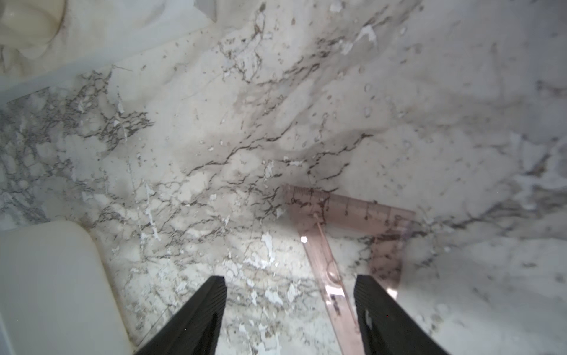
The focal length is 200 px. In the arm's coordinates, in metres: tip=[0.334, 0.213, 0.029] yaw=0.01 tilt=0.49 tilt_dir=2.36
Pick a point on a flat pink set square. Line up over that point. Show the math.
Flat pink set square: pixel (346, 211)
Where the gripper would land: (301, 261)
Offset right in the image: about 0.025 m
Offset up in the image: about 0.032 m
Image right, in the arm's axes = (cos(yaw), sin(yaw)) = (cos(0.01), sin(0.01)) = (1.000, 0.010)
Image up, in the arm's axes = (-sin(yaw), cos(yaw)) = (-0.010, 1.000)
Move = offset right * image right + offset up * image up = 0.025 * (1.000, 0.010) + 0.032 * (-0.010, 1.000) = (0.025, 0.032) m
New position = tip + move = (0.334, 0.213) + (0.025, 0.032) = (0.359, 0.245) m
Distance to move = sqrt(0.025^2 + 0.032^2) = 0.041 m
Lined up before the move (within 0.02 m)? 0.041 >= 0.02, so no
